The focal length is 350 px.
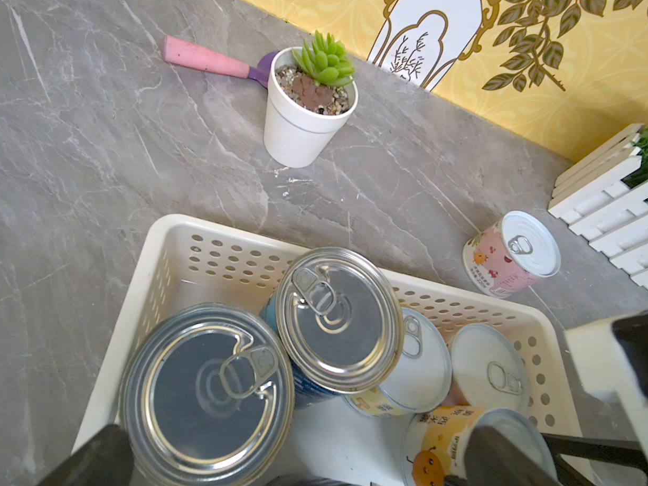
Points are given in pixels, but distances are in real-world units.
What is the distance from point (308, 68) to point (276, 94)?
4.1 cm

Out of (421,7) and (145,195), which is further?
(421,7)

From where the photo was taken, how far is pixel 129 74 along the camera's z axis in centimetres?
37.9

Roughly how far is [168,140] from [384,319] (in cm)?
28.3

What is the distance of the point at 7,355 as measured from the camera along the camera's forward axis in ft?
0.756

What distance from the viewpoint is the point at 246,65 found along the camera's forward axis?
0.434m

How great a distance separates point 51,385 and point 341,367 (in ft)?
0.678

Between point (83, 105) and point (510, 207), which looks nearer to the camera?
point (83, 105)

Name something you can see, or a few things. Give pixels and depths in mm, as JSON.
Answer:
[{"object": "pink-labelled can", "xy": [510, 252], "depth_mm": 389}]

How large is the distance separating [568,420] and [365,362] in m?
0.192

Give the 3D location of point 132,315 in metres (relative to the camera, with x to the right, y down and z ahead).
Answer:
(-0.112, 0.040, 0.196)

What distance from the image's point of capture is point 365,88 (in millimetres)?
531

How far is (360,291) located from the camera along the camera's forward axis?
0.234m

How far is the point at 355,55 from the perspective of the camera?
58.8 centimetres

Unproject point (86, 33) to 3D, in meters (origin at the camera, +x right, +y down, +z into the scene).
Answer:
(-0.272, -0.224, 0.381)

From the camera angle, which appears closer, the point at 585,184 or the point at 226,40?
the point at 226,40

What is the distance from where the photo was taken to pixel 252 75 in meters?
0.442

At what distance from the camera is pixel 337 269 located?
0.765ft
